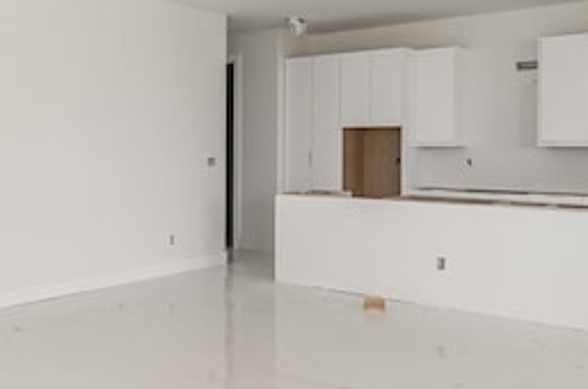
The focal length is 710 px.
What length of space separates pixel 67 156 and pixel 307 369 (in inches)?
118

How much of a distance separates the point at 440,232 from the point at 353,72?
2.73 meters

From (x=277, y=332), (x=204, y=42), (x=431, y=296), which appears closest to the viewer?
(x=277, y=332)

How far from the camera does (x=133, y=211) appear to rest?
6.70 metres

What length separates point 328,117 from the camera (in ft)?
27.4

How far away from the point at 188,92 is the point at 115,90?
1066 mm

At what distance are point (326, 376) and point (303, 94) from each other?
4.95 metres

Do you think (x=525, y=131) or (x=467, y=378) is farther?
(x=525, y=131)

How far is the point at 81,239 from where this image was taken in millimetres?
6139

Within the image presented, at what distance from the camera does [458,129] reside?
8.07 m

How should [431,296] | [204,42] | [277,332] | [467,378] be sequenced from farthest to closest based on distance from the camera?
[204,42] > [431,296] > [277,332] > [467,378]

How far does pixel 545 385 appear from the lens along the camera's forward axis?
417 cm

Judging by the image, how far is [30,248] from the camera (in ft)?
18.6

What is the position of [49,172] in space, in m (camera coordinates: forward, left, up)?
(5.79, 2.08, 0.18)

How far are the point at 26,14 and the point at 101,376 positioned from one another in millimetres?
3152

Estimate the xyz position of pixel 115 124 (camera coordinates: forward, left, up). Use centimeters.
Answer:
(643, 167, 65)

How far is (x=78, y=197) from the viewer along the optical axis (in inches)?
240

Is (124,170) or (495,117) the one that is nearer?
(124,170)

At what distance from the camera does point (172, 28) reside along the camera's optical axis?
7.07 metres

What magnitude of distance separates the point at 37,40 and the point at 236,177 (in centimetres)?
393

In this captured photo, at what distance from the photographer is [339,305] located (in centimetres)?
597

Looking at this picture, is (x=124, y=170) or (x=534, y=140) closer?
(x=124, y=170)

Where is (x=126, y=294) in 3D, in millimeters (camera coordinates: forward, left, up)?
(6097, 1460, -859)
